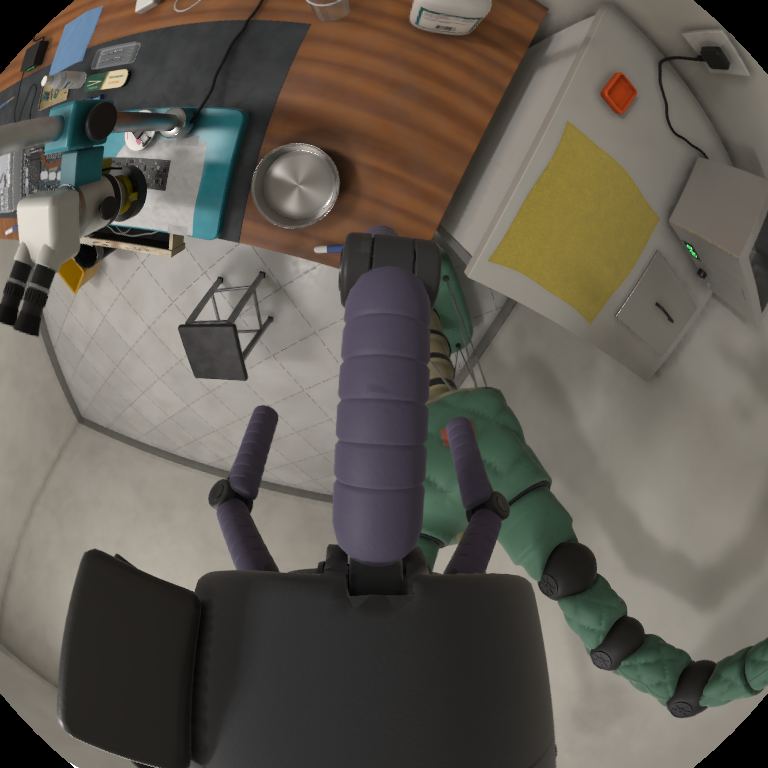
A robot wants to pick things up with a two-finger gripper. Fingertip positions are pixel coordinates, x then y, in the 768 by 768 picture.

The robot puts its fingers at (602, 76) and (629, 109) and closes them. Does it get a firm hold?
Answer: Yes

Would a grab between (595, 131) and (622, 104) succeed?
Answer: No

